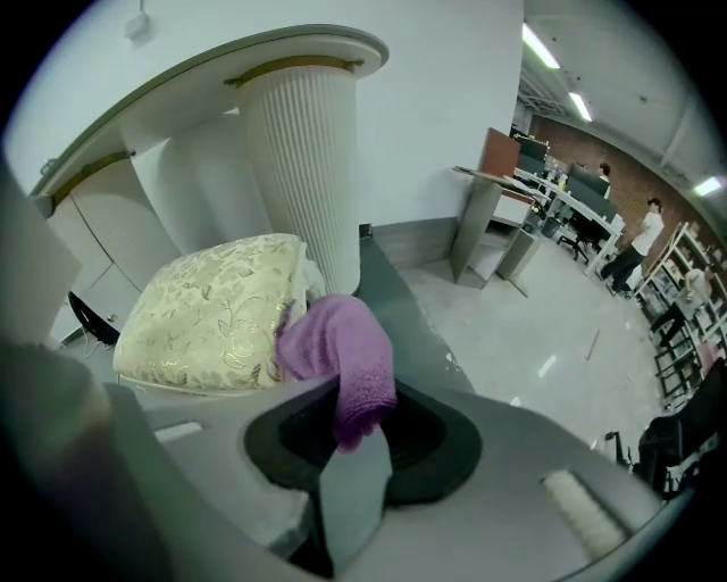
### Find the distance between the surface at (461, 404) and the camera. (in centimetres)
6.2 centimetres, roughly.

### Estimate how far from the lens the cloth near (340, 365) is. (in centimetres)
10.0 centimetres from the camera.

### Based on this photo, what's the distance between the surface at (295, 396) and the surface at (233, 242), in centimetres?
30.0 centimetres

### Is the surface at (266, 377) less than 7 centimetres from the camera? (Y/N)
N

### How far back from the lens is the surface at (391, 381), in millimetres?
It's roughly 89 millimetres from the lens.

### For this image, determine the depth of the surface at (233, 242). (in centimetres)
The camera is 25.5 centimetres from the surface at (233, 242).

